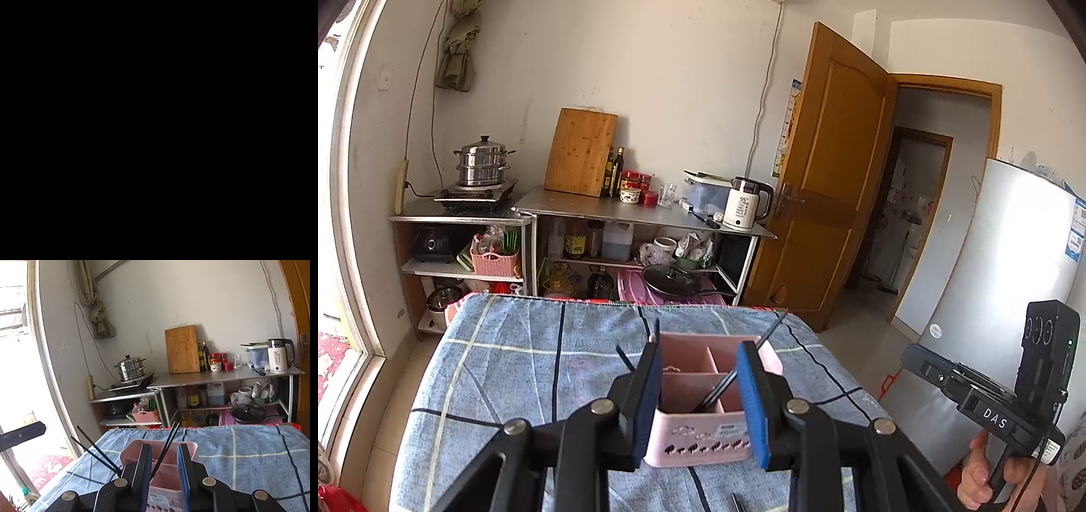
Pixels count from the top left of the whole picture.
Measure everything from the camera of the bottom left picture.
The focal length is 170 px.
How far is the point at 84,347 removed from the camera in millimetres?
1572

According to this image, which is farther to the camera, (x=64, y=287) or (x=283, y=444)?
(x=64, y=287)

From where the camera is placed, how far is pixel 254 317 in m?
1.27

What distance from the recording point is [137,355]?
71.15 inches

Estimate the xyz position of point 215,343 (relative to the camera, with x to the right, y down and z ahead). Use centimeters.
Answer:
(55.0, -40.4, 148.2)

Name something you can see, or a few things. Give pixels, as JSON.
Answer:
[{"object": "window", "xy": [0, 345]}]

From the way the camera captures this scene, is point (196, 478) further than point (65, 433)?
No

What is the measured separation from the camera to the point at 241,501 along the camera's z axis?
0.06 m

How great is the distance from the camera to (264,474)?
0.981 ft

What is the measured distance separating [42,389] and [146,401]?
3.180 feet

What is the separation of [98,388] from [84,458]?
47.46 inches

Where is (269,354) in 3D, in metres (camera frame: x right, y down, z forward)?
(0.792, -0.248, 1.000)

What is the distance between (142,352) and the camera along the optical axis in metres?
1.78

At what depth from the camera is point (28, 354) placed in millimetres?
2597

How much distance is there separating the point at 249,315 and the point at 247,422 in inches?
37.43

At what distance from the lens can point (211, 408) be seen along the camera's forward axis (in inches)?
58.74

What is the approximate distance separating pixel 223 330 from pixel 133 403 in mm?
1074

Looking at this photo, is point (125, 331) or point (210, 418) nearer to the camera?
point (210, 418)
